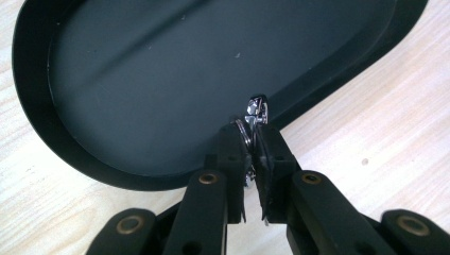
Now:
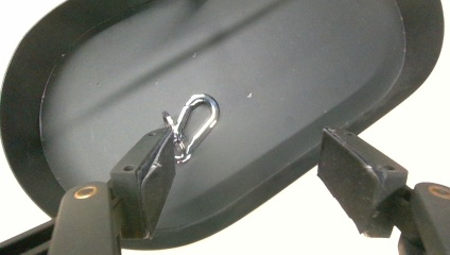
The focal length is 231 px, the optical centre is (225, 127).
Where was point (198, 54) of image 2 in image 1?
[187, 16]
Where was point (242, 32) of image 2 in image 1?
out of view
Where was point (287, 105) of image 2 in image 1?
[273, 64]
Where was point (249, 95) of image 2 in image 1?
[238, 55]
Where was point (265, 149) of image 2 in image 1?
hidden
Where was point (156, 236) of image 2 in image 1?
[162, 180]
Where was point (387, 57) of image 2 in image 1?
[377, 10]
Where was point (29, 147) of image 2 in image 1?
[45, 112]
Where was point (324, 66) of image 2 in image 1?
[311, 22]
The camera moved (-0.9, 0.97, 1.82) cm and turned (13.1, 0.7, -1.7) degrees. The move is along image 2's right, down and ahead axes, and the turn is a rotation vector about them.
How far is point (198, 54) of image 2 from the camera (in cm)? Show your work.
Match in image 1: (187, 16)
Lens distortion: small
With the camera's turn undone = (187, 16) rotated by (-13.1, -0.7, 1.7) degrees = (189, 74)
Shift in y = 74 - 54 = 20 px
Pixels from centre = 74 - 127 = -53 px
Depth = (focal length * move down - pixels from centre * move ahead) / shift = (231 * 0.97 - (-53) * 1.82) / 20 = (224.07 - (-96.46)) / 20 = 320.53 / 20 = 16.0 cm
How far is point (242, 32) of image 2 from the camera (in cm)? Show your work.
Match in image 1: out of view, so can't triangulate
Depth by eye: about 16.8 cm
